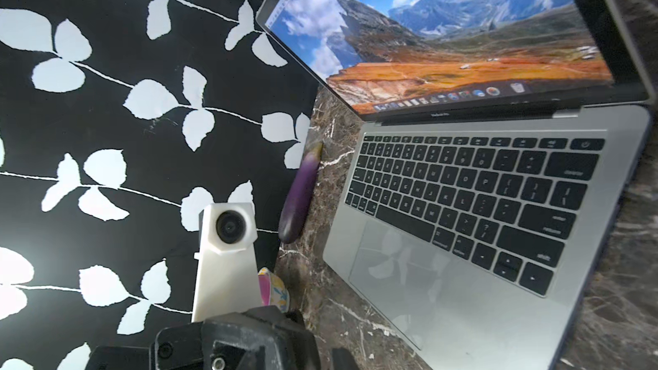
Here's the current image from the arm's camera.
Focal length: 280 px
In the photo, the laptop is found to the right of the gripper.
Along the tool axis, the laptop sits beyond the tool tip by 162 mm.
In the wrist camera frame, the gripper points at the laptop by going up.
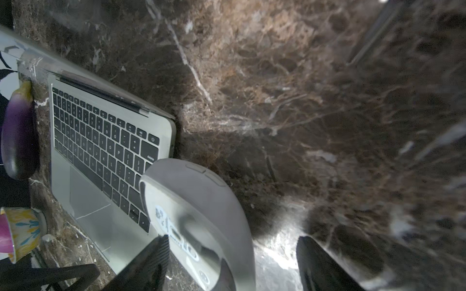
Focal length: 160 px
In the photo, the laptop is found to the left of the gripper.
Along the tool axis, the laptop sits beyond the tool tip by 117 mm.
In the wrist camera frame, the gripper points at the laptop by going up.
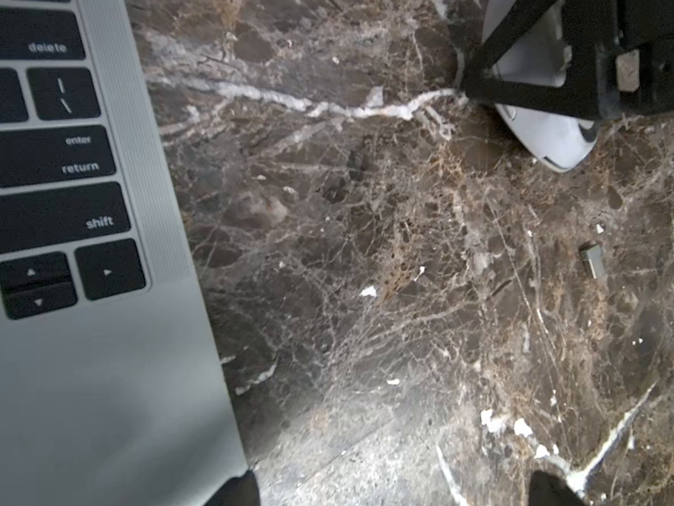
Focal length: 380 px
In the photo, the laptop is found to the left of the gripper.
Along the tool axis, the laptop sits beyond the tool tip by 20 mm.
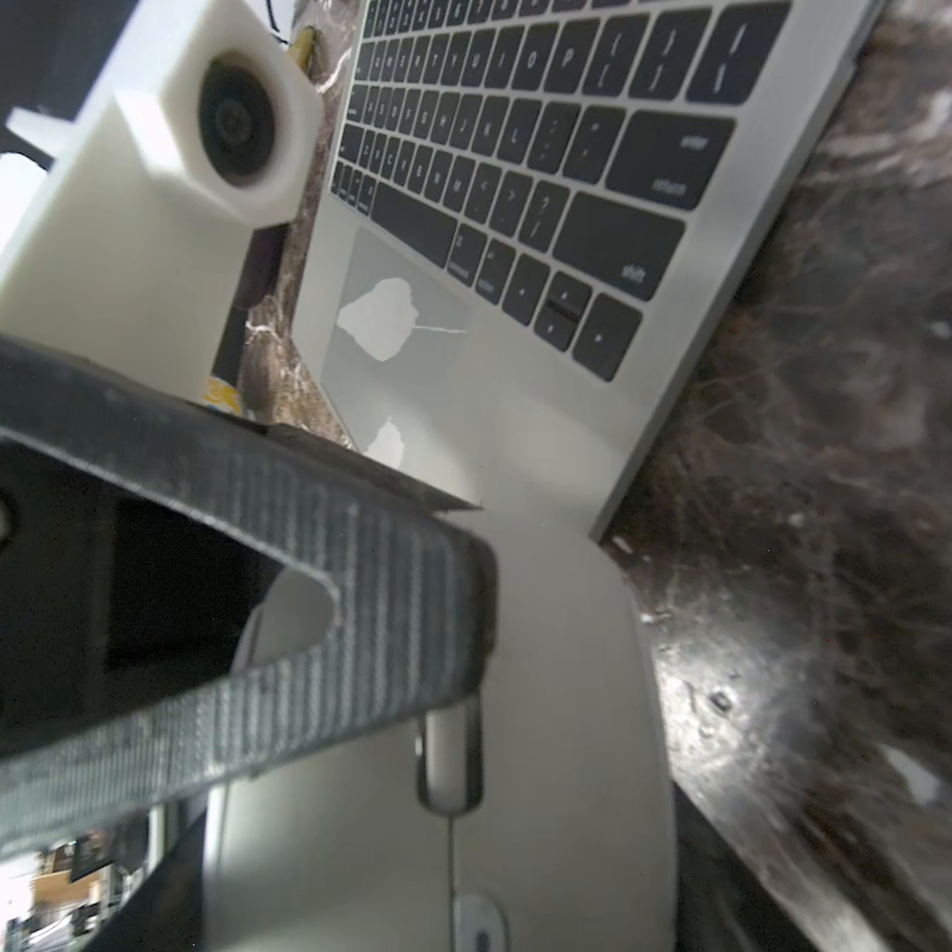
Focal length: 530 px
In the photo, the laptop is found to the right of the gripper.
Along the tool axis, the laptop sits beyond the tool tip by 107 mm.
